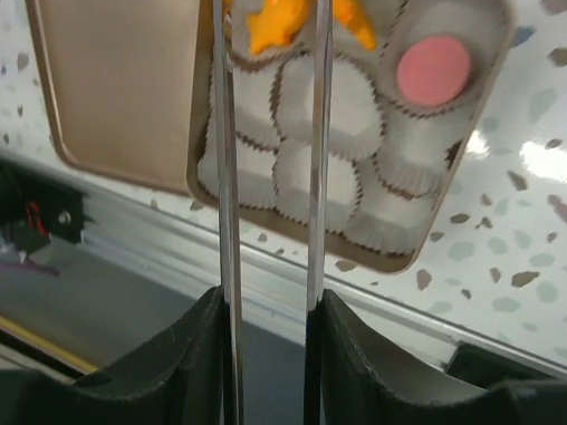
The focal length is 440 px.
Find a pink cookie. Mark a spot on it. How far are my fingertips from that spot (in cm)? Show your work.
Where the fingertips would meet: pixel (272, 297), depth ≈ 14.9 cm
Pink cookie: pixel (435, 67), depth ≈ 27.2 cm
Forward = object depth − fingertip depth = 27.2 − 14.9 = 12.3 cm
Right of the fingertips ≈ 10.1 cm
Down from the fingertips ≈ -12.8 cm
Straight-line distance = √(forward² + right² + down²) = √(12.3² + 10.1² + (-12.8)²) = 20.4 cm
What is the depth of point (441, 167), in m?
0.29
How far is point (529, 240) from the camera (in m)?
0.32
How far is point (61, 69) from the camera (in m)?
0.41
